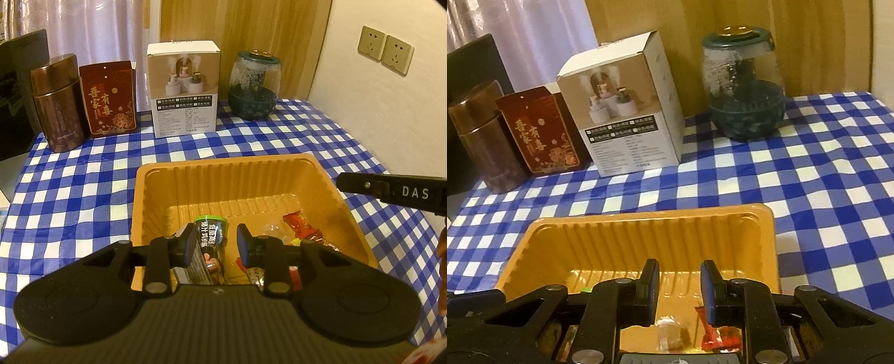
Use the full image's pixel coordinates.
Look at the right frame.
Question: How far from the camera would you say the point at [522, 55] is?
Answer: approx. 131.5 cm

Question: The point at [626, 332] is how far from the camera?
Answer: approx. 27.8 cm

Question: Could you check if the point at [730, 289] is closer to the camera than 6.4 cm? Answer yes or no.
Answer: no

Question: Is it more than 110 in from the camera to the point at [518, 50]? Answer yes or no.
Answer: no

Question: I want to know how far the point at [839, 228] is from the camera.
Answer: approx. 31.0 cm

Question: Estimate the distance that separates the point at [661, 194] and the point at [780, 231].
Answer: approx. 17.2 cm

